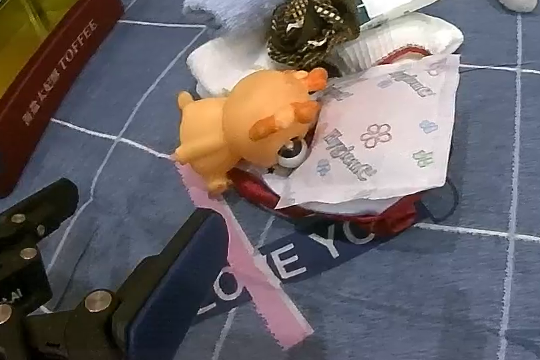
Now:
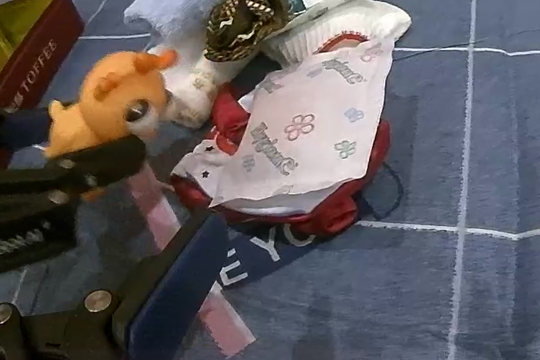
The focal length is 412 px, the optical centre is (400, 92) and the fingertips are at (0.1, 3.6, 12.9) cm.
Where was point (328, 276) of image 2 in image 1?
[389, 273]
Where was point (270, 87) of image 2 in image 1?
[339, 95]
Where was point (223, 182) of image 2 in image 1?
[295, 184]
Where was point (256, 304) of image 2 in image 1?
[319, 298]
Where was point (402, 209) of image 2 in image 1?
[458, 214]
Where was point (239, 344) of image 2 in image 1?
[297, 336]
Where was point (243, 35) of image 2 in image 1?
[314, 41]
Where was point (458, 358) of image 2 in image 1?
[509, 352]
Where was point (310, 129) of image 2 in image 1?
[387, 138]
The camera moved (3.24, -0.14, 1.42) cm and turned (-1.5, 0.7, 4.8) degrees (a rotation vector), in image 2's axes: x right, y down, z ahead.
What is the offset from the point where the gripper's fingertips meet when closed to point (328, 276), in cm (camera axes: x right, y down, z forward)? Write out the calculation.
Same point in image 1: (389, 273)
Lens distortion: too large to triangulate
Depth ≈ 17.3 cm
Right of the camera ≈ -3.3 cm
Down from the camera ≈ 8.4 cm
Offset = (right, down, depth) - fingertips = (-3.3, 8.4, 17.3) - (0.1, 3.6, 12.9) = (-3.4, 4.8, 4.4) cm
Would the fingertips close on that exact spot? no
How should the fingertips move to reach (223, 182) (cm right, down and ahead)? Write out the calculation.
Same point in image 1: (295, 184)
Lens distortion: too large to triangulate
Depth ≈ 17.1 cm
Right of the camera ≈ -8.0 cm
Down from the camera ≈ 4.1 cm
Offset = (right, down, depth) - fingertips = (-8.0, 4.1, 17.1) - (0.1, 3.6, 12.9) = (-8.1, 0.5, 4.2) cm
Would the fingertips close on that exact spot? no
